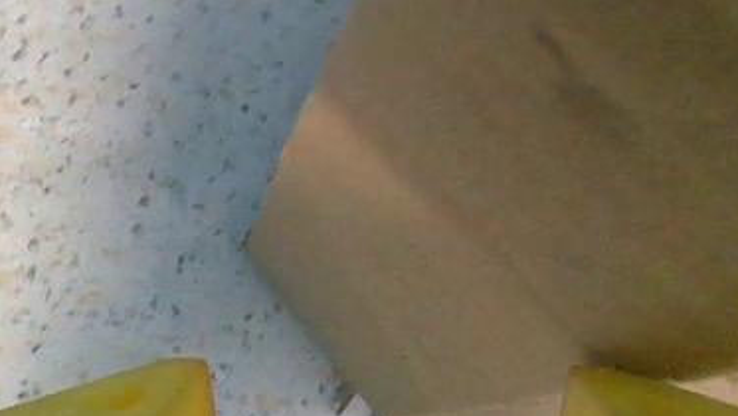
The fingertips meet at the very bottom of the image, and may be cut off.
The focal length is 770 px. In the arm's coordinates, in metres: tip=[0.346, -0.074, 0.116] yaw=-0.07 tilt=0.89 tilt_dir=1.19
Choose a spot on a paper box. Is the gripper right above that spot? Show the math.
Paper box: at (675, 125)
Spot straight below the gripper: (237, 411)
Error right in the image ≈ 0.006 m
Error up in the image ≈ 0.019 m
Image right, in the arm's axes = (cos(yaw), sin(yaw)) = (cos(-0.07), sin(-0.07)) = (0.998, -0.070)
Image up, in the arm's axes = (-sin(yaw), cos(yaw)) = (0.070, 0.998)
Move = error right × image right + error up × image up = 0.006 × (0.998, -0.070) + 0.019 × (0.070, 0.998) = (0.007, 0.019) m
Target = tip + move = (0.346, -0.074) + (0.007, 0.019) = (0.353, -0.055) m
Length of the move = √(0.007² + 0.019²) = 0.02025 m
Lined up (within 0.02 m)? 0.02025 ≥ 0.02, so no
